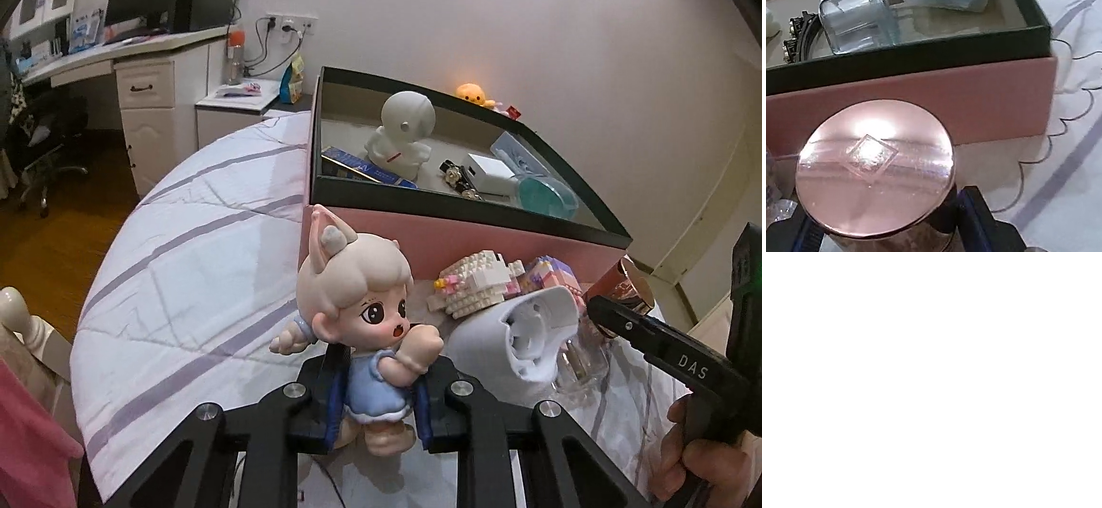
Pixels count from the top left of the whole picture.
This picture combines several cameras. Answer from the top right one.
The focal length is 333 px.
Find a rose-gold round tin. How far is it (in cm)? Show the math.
Location: (878, 189)
Edge pixels: (796, 189), (953, 186)
Apparent size = √((953 − 796)² + (189 − 186)²) = 157 px
Physical size ≈ 4.5 cm
Depth = focal length × physical size / apparent size = 333 × 4.5 / 157 = 9.5 cm
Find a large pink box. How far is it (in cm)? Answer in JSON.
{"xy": [1002, 101], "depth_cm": 13.2}
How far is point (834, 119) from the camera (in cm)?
10.7
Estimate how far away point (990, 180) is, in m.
0.137
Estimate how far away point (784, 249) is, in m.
0.081
